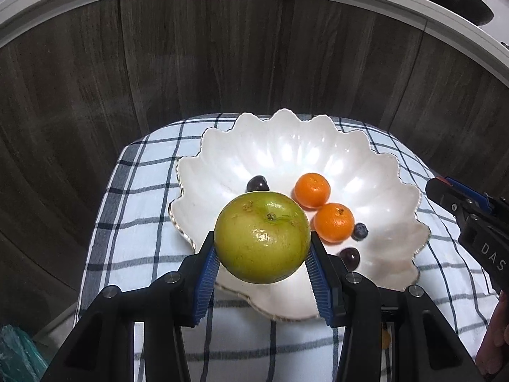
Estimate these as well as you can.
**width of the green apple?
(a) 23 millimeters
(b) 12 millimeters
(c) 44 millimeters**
c

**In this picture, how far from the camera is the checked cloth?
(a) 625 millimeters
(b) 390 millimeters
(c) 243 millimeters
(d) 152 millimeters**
d

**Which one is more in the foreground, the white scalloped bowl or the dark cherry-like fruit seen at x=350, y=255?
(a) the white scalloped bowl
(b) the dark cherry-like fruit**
b

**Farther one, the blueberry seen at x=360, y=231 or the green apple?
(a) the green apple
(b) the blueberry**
b

